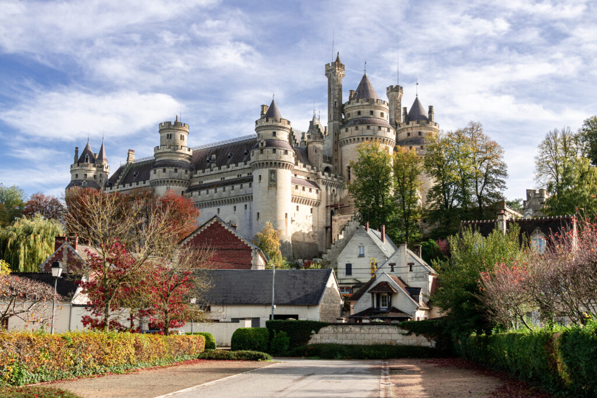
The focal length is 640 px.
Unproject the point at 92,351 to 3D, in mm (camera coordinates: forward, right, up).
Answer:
(20078, -6432, -4767)

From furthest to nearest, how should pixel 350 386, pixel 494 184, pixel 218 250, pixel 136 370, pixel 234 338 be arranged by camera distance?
pixel 494 184
pixel 218 250
pixel 234 338
pixel 136 370
pixel 350 386

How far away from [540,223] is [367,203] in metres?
31.9

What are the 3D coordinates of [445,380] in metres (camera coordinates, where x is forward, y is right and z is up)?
(20.81, 4.74, -5.88)

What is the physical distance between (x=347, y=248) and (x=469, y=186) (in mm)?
16148

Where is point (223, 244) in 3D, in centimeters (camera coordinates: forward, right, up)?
(5112, -600, -361)

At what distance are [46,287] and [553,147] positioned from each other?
46686 millimetres

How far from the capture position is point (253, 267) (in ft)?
164

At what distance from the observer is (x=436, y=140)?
73250 millimetres

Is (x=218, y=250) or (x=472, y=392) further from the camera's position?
(x=218, y=250)

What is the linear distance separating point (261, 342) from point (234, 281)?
802cm

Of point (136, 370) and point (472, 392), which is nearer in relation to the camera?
point (472, 392)

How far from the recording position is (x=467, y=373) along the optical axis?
23391 millimetres

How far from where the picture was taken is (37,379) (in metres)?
17.1

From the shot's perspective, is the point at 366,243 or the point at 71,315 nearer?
the point at 71,315

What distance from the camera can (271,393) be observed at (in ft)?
54.2

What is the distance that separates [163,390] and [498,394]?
340 inches

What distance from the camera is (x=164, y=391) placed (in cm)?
1670

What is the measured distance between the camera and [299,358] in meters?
35.0

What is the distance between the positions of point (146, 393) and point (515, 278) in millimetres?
14650

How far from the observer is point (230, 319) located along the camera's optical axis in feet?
136

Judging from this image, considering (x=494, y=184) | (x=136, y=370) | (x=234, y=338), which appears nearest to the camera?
(x=136, y=370)

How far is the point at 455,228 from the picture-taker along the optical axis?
64.1 metres
